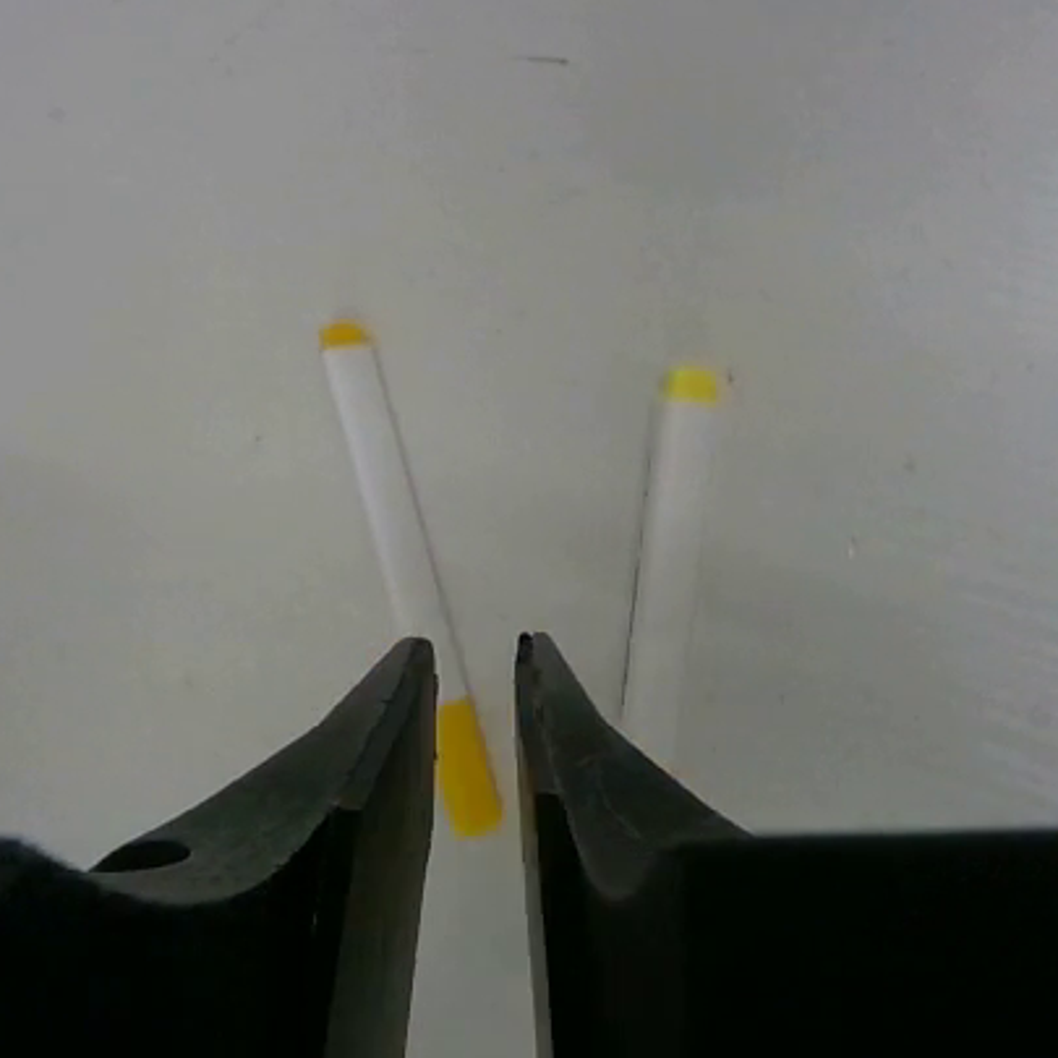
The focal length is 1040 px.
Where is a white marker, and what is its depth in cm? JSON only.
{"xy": [346, 346], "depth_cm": 24.6}
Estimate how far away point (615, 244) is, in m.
0.218
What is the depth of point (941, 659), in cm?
19.3
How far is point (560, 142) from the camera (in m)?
0.222
